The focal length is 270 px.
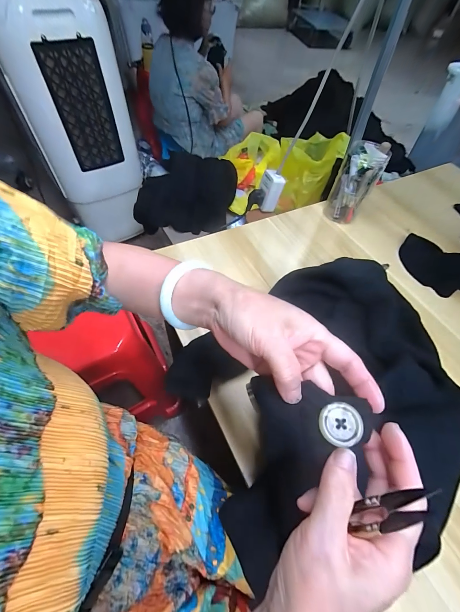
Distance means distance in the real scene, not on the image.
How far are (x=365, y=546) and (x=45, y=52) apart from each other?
49.60 inches

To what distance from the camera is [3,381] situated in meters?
0.171

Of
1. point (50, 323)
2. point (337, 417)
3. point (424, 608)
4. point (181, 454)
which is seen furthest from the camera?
point (181, 454)

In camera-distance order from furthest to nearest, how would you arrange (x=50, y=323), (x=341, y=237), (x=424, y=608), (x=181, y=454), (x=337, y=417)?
(x=341, y=237)
(x=181, y=454)
(x=424, y=608)
(x=50, y=323)
(x=337, y=417)

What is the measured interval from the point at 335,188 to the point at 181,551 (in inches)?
30.18

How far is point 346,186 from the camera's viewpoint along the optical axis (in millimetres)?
571

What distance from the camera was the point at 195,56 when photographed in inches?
44.74

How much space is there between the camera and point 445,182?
740mm

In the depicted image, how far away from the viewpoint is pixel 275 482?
325mm

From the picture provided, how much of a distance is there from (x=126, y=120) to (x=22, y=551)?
1309 mm

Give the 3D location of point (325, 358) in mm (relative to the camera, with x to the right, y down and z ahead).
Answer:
(71, 40, 199)

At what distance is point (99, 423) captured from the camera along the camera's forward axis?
9.28 inches

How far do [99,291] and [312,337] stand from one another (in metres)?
0.179

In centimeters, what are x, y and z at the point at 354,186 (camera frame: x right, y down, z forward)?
(26.7, -25.6, 57.0)

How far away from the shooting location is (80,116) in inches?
36.96

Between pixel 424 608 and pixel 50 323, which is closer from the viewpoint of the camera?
pixel 50 323

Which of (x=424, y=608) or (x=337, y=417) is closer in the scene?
(x=337, y=417)

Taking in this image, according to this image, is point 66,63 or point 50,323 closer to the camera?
point 50,323

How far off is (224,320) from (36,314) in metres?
0.135

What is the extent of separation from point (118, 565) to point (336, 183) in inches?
30.08

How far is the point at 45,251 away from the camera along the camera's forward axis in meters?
0.182

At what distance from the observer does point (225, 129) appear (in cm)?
147.0

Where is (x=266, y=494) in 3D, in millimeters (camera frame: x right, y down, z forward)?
(44, 229, 321)
